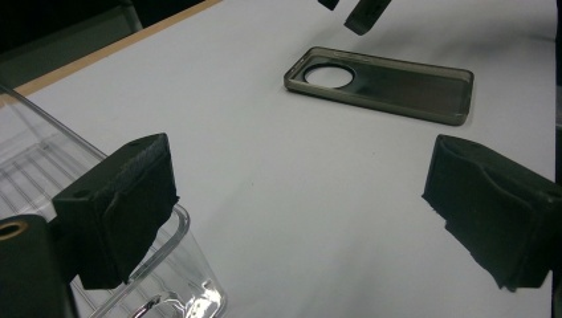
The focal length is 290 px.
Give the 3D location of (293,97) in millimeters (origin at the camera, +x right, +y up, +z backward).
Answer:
(13, 62, -286)

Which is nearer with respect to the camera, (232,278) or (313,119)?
(232,278)

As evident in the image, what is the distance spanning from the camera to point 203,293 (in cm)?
15.1

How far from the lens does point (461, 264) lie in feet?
0.50

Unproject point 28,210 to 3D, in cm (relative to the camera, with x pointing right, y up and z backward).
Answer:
(-18.3, -3.7, -20.7)

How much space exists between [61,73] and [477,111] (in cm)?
54.2

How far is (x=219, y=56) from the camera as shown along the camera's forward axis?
1.221ft

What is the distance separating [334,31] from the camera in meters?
0.40

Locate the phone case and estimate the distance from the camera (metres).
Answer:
(398, 85), 0.282 metres

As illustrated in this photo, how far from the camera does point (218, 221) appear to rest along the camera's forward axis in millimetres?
188

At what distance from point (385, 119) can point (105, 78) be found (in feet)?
1.10

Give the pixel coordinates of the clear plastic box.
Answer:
(40,164)

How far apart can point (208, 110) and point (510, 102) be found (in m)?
0.27

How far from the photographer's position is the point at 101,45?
1.60 m

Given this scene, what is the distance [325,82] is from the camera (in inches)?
11.84

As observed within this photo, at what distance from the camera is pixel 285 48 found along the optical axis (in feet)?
1.22

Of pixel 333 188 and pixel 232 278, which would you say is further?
pixel 333 188

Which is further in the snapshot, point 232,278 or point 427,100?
point 427,100

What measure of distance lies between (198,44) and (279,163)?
0.906 ft
